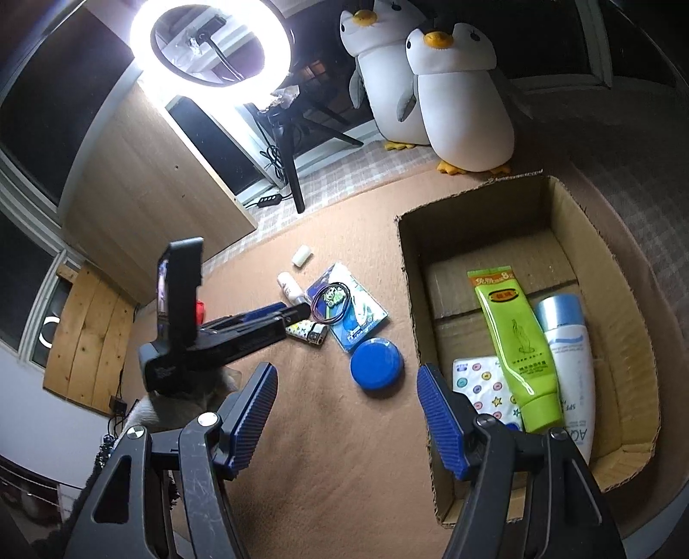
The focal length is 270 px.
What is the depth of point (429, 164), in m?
0.35
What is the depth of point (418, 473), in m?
0.19
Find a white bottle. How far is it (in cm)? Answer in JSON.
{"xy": [560, 317], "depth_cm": 15.8}
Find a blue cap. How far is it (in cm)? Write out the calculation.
Location: (377, 361)
Opposite edges: (357, 383), (394, 345)
Span in pixels = √((394 - 357)² + (383 - 345)²) = 53 px
Physical span ≈ 5.0 cm
Depth = focal length · physical span / span in pixels = 270 · 5.0 / 53 = 25.5 cm
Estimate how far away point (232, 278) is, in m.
0.46
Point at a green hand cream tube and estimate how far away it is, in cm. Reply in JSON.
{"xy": [525, 356], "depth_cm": 15.7}
